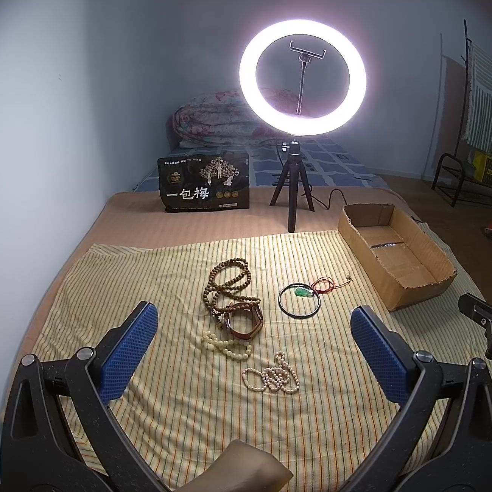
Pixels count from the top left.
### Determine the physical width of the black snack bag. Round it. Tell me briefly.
Just about 15 centimetres.

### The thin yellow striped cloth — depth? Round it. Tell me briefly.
I'd say 22 centimetres.

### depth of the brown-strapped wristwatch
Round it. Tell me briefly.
Estimated at 34 centimetres.

